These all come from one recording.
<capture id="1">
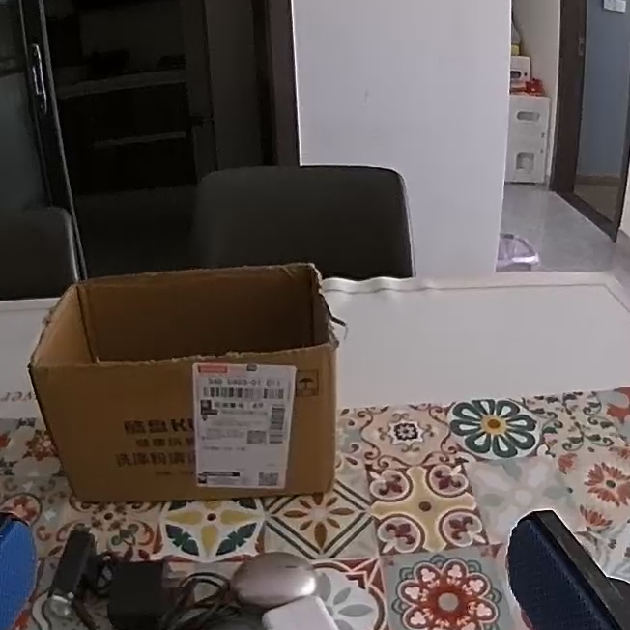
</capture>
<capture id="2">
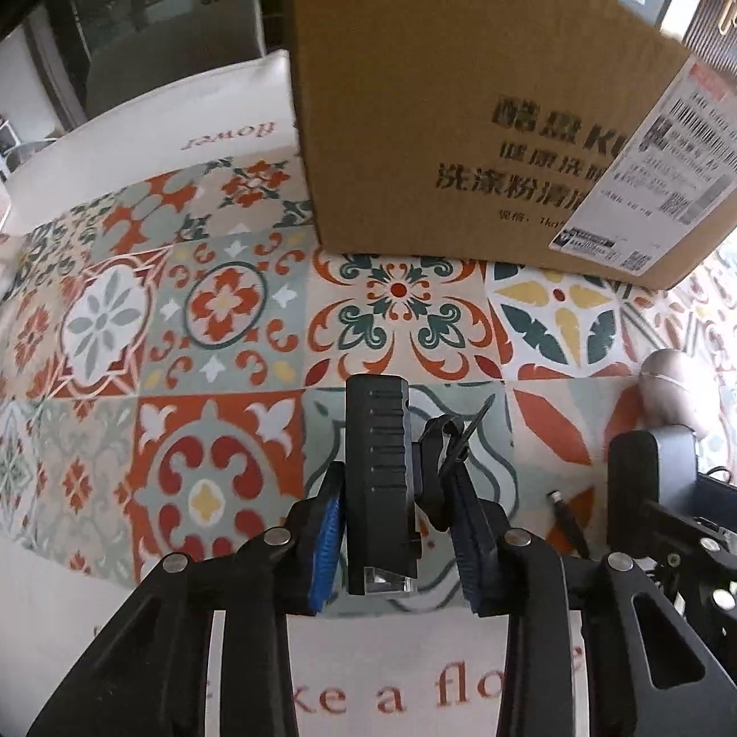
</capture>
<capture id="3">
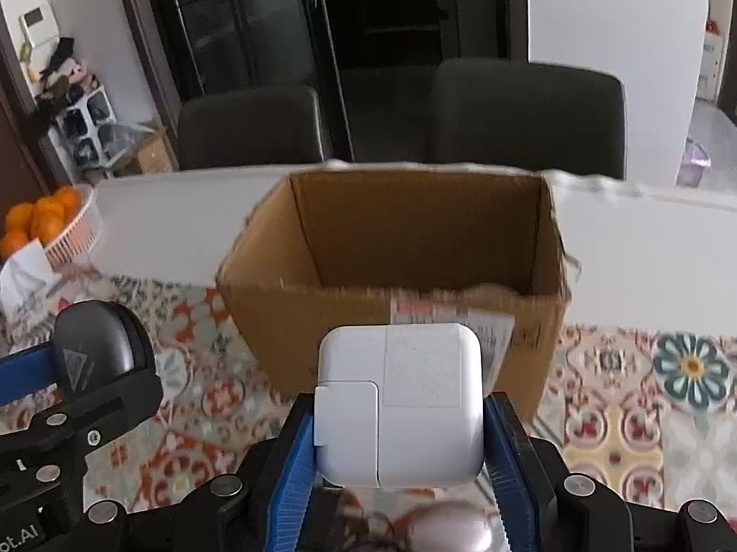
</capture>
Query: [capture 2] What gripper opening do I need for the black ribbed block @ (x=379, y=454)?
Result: It measures about 2.1 cm.
